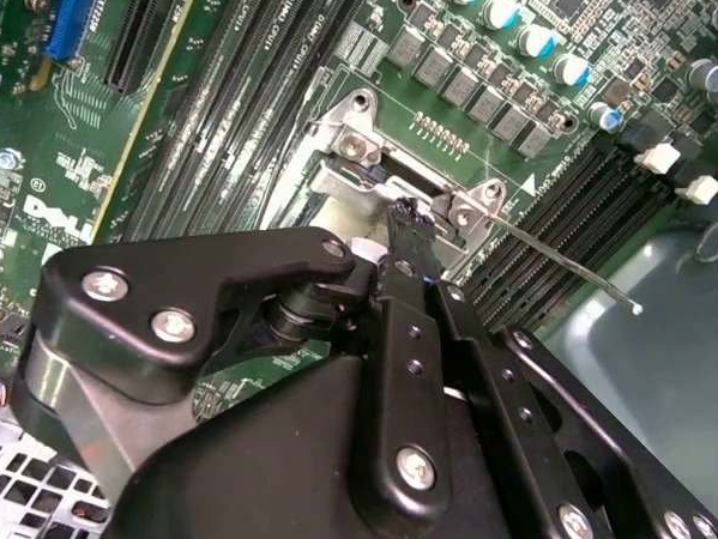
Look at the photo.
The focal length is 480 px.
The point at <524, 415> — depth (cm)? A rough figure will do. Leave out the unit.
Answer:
9
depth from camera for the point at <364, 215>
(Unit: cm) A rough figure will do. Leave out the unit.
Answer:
16
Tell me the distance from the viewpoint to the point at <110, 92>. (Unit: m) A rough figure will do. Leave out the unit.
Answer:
0.15
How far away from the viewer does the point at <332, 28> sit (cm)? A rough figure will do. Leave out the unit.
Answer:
14
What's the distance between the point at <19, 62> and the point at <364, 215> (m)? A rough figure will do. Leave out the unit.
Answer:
0.11
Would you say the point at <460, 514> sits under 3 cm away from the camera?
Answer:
Nope
